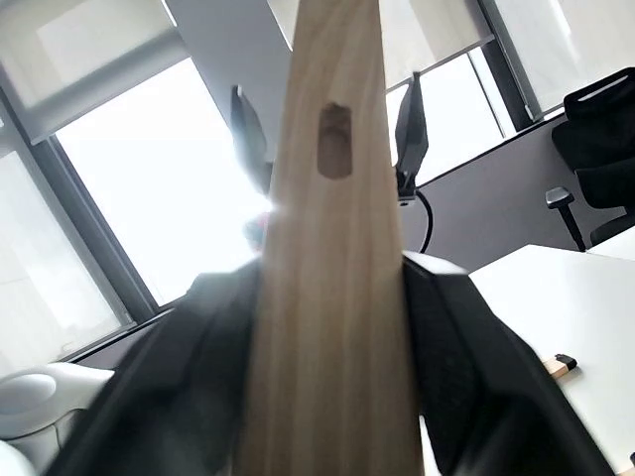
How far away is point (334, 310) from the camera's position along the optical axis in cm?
7.9

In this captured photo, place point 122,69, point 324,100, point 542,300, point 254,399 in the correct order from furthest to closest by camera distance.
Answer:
point 122,69 > point 542,300 > point 324,100 > point 254,399

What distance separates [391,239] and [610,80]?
81.97 inches

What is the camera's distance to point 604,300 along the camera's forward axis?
480 mm

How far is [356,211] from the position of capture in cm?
9.0

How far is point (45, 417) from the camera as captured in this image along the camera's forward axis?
0.214 meters

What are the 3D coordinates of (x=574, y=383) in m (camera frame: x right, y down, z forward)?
(0.314, 0.165, 0.374)

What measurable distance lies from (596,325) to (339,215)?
544 mm

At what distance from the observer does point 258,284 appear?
83 millimetres

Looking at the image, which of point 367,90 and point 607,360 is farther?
point 607,360

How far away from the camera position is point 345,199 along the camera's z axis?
0.301 ft

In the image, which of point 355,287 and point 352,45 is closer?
point 355,287

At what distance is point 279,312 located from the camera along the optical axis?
7.9 centimetres

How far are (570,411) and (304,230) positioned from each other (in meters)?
0.069

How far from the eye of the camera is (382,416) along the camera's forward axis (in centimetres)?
7.2

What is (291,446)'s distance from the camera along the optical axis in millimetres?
70

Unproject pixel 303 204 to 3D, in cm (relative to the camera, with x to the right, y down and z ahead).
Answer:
(-0.6, -1.4, 9.2)

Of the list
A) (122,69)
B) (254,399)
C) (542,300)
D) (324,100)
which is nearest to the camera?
(254,399)

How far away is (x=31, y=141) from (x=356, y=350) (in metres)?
2.345

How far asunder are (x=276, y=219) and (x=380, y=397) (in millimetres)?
56

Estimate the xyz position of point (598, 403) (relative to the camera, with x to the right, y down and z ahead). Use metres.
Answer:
(0.310, 0.172, 0.335)

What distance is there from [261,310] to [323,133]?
0.062m

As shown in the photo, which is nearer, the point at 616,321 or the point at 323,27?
the point at 323,27
